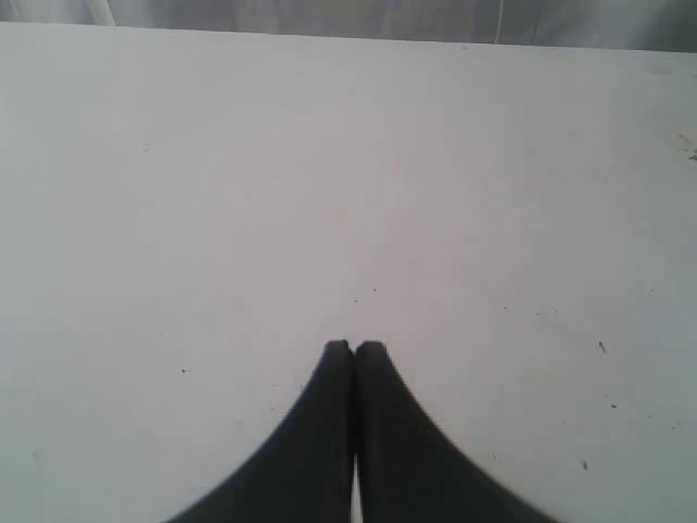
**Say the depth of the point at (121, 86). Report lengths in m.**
0.563 m

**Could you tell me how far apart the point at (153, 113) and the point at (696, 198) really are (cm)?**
47.3 cm

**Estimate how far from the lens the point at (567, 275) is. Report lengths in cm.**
34.7 cm

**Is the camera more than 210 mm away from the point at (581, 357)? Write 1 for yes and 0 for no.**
1

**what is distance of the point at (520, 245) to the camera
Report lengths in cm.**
37.0 cm

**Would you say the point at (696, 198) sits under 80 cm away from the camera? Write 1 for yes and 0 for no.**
1

